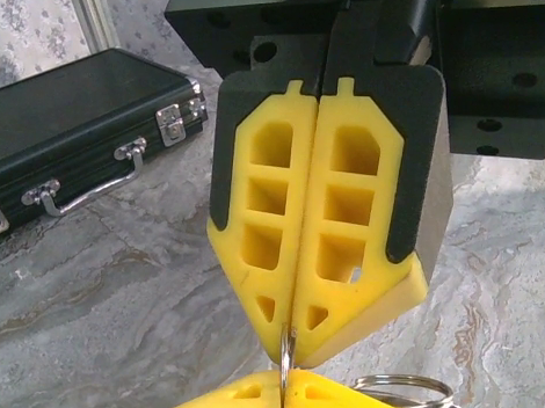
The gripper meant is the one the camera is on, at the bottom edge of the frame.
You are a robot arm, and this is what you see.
the black latched case located at (11, 155) forward offset from fingertips along the tool axis:
318 mm.
the black latched case located at (11, 155) left/right of gripper:
Left.
